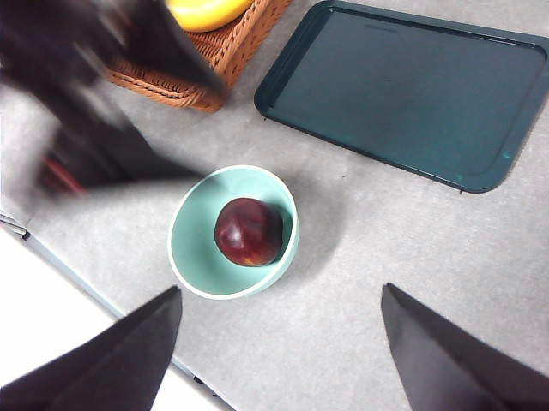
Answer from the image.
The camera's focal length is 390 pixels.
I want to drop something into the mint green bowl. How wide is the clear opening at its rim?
about 10.3 centimeters
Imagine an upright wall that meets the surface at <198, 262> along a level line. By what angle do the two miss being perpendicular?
about 72°
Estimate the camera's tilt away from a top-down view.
about 30°
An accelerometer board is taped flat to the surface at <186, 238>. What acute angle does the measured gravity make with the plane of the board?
about 15°
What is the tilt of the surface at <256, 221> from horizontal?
about 44°
